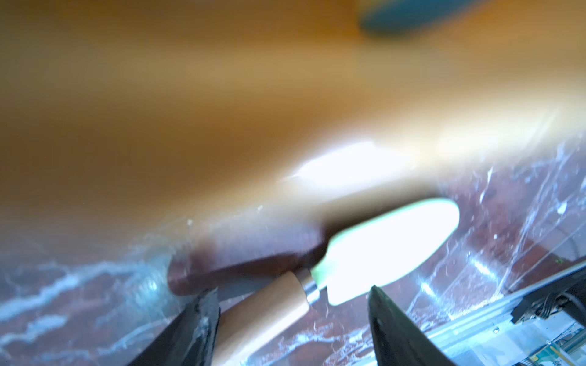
how far in front of the tool tip is the loose shovel @ <380, 250>, along the approach
Measure in cm. 3.7 centimeters
I need to center on the loose shovel @ <380, 250>. Shift left or right? right
